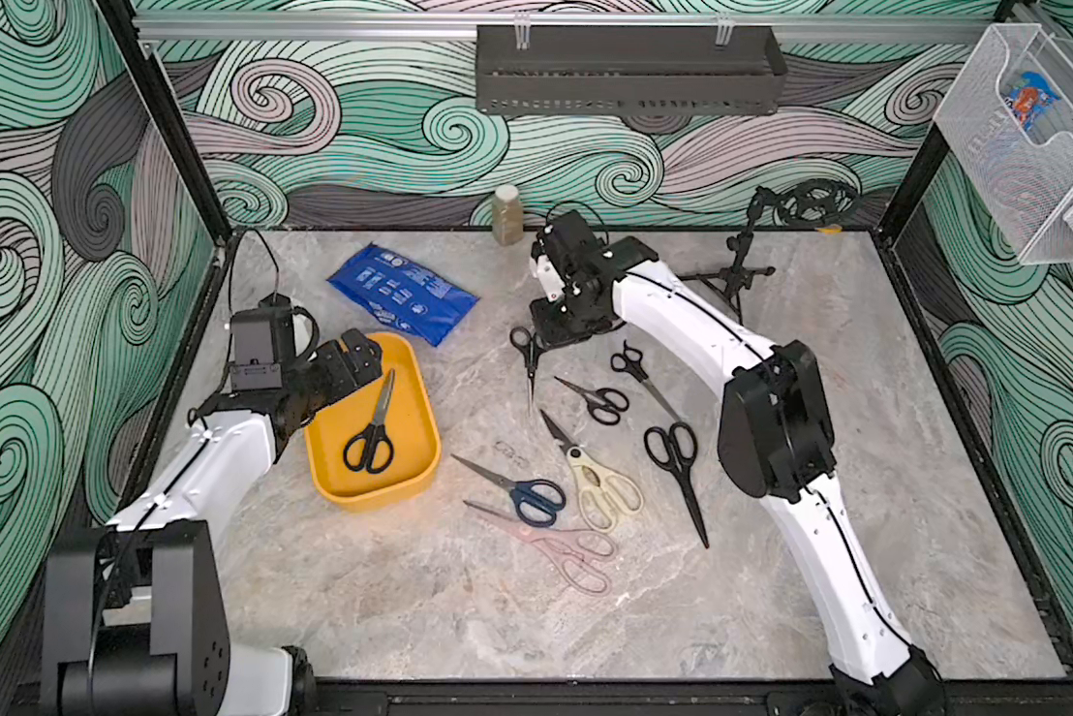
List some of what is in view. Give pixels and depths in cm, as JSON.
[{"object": "large black scissors", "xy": [673, 449], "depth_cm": 96.8}, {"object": "pink handled scissors", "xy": [579, 553], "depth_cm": 87.1}, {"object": "cream kitchen shears", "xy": [601, 491], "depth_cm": 92.0}, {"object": "blue handled scissors", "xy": [536, 501], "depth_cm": 91.1}, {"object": "black mini tripod", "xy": [813, 204], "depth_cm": 93.2}]
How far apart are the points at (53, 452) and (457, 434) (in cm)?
49.1
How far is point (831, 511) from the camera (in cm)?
64.6
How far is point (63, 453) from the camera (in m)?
0.858
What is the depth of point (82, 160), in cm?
89.7
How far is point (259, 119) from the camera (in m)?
1.110
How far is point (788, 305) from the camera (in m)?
1.133
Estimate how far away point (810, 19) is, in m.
0.973
